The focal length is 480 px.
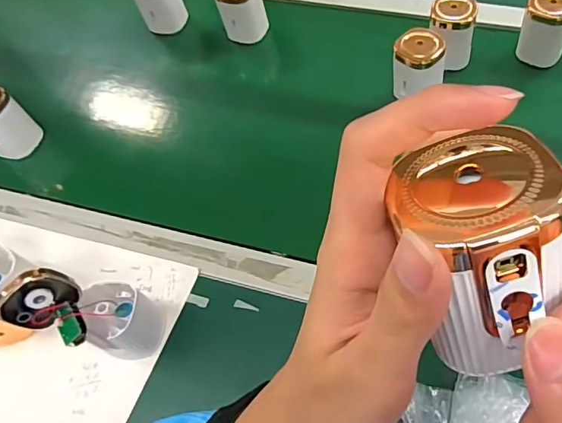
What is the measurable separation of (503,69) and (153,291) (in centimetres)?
50.5

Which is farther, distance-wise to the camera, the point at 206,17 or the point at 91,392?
the point at 206,17

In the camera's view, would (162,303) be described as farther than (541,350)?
Yes

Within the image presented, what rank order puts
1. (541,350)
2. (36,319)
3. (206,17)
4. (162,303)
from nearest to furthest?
(541,350)
(36,319)
(162,303)
(206,17)

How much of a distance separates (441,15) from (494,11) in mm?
81

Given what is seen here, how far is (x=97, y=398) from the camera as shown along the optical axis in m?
0.481

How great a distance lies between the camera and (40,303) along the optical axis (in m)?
0.443

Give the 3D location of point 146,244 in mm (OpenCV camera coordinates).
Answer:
(-141, 38, 563)

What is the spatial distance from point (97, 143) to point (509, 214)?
1.002m

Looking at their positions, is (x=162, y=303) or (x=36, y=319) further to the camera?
(x=162, y=303)

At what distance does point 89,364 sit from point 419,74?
18.57 inches

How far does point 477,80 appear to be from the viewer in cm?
61.5

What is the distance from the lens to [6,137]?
0.653 metres

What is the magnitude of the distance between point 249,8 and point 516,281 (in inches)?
25.01

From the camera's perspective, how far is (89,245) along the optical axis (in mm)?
570

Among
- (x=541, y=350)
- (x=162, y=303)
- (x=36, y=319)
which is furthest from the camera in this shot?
(x=162, y=303)

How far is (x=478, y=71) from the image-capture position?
61.4cm

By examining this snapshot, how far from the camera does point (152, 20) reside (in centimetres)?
74.4

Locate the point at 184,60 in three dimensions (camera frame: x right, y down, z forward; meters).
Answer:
(-0.137, -0.227, 0.781)

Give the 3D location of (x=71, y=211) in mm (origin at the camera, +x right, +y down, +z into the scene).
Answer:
(-234, 1, 610)

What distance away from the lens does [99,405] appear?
1.568ft

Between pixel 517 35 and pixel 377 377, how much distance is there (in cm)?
59.2

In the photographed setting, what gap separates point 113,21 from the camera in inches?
45.49
